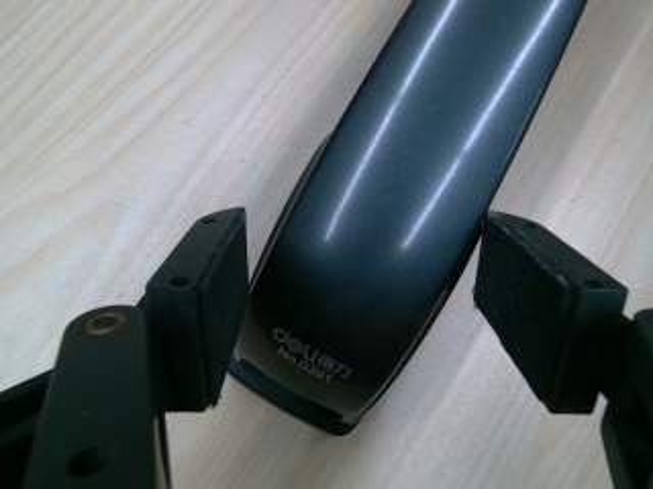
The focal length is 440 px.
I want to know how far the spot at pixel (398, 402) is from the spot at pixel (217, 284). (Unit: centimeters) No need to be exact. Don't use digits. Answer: Ten centimetres.
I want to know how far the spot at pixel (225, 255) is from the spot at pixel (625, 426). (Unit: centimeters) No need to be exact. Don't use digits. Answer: Seven centimetres.
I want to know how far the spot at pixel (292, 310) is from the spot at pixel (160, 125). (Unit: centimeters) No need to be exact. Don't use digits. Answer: Eleven centimetres.
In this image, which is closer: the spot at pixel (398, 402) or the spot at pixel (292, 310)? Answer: The spot at pixel (292, 310).
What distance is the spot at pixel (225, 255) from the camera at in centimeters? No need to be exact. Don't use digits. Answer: Eight centimetres.
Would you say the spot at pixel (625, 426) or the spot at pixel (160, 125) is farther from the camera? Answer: The spot at pixel (160, 125).
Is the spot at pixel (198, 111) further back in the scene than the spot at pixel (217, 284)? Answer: Yes.
